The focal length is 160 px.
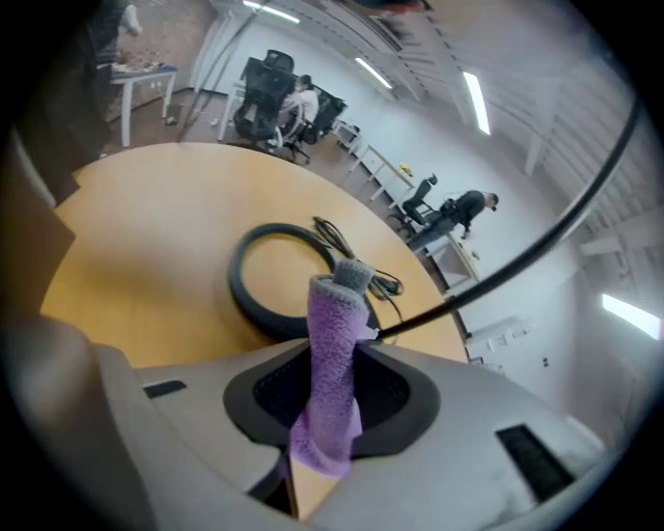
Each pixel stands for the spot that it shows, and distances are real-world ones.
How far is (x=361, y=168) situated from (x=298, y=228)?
192.43 inches

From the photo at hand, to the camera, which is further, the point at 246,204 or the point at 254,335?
the point at 246,204

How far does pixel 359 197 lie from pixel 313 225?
2.697m

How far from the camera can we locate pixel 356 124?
433.9cm

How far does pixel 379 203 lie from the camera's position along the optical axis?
3.105 metres

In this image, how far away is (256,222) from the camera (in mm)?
203

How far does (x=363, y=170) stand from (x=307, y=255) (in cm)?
483.0

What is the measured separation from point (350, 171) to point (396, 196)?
131.8cm

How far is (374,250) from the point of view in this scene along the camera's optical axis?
1.111 feet

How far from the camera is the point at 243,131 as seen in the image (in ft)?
3.513

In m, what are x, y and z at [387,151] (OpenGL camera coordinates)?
(1.501, 3.074, -3.692)

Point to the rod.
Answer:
(504, 277)

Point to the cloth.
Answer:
[334,363]

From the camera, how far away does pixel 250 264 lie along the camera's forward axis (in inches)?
6.48

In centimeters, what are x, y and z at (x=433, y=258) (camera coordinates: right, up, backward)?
(212.2, 7.5, -300.2)

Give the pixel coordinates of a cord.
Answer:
[348,254]

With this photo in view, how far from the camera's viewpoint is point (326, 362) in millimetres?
82

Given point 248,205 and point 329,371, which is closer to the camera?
point 329,371

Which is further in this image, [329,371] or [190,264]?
[190,264]

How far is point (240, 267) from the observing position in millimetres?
147
